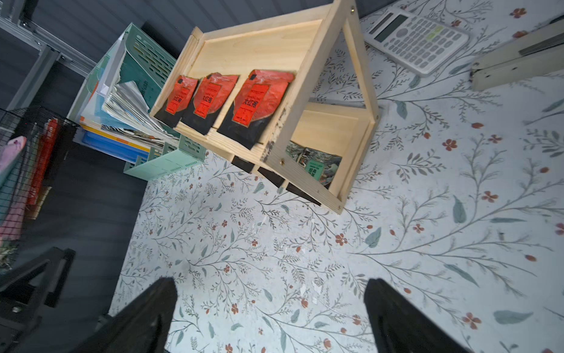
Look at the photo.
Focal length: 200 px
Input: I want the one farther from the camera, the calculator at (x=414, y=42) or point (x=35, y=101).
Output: Point (x=35, y=101).
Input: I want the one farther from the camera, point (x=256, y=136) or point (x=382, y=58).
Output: Point (x=382, y=58).
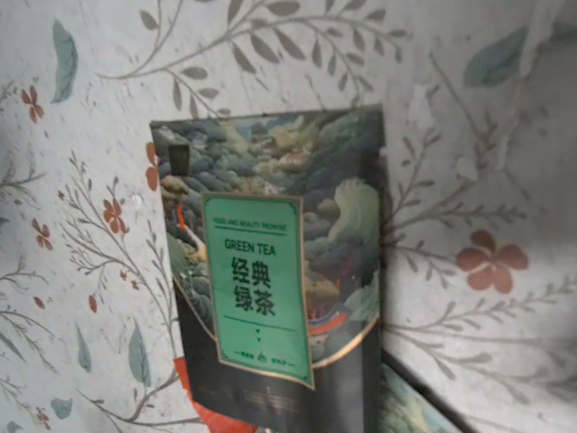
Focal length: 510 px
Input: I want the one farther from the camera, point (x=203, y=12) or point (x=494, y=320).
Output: Point (x=203, y=12).
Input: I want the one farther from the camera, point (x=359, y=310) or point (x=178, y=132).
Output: Point (x=178, y=132).
